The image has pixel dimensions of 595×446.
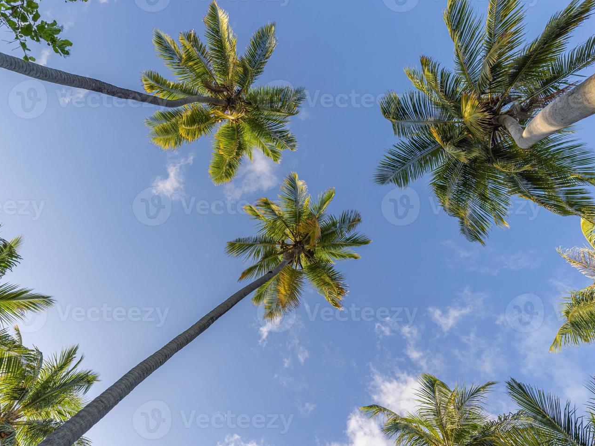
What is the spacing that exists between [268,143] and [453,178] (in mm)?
8249

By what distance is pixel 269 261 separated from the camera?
13.5m

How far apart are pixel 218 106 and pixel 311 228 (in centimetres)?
675

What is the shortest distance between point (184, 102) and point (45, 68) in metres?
4.69

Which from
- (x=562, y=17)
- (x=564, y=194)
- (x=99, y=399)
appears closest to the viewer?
(x=99, y=399)

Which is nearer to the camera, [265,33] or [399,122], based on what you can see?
[399,122]

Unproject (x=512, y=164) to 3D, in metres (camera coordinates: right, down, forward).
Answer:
(6.53, -1.78, 8.35)

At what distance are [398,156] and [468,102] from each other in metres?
3.43

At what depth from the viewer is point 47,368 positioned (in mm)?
10478

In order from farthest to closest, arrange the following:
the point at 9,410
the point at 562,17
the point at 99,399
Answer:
1. the point at 9,410
2. the point at 562,17
3. the point at 99,399

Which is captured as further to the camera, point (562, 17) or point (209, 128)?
point (209, 128)

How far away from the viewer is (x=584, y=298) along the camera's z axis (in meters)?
8.81

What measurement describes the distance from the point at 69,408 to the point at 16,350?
3.94 meters

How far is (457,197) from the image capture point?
33.3 feet

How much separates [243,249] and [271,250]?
1386 millimetres

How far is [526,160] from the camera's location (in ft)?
28.4

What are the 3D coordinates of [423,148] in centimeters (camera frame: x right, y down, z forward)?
(461, -272, 1018)

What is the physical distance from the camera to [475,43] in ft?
26.2

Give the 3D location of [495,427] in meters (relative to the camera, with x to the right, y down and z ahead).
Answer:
(6.25, 6.43, 8.78)

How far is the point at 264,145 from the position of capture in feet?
46.1

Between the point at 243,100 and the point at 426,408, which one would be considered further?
the point at 243,100

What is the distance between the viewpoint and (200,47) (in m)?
11.6

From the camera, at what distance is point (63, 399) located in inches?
418
